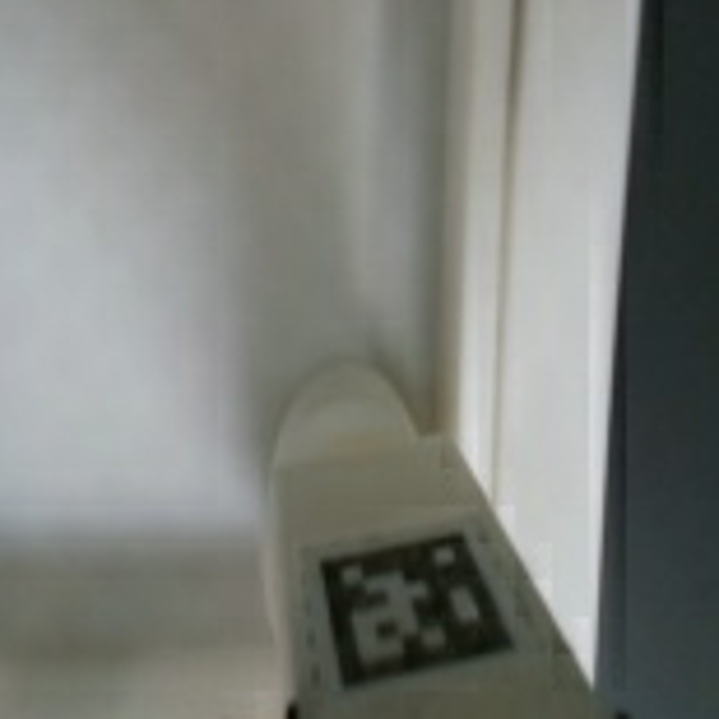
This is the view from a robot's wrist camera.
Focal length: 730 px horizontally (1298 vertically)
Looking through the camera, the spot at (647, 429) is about 16.2 cm away.
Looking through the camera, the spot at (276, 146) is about 14.8 cm away.
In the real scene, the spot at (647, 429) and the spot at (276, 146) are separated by 8.9 cm, point to point.
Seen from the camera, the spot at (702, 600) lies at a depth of 16.6 cm.
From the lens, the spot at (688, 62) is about 15.4 cm away.
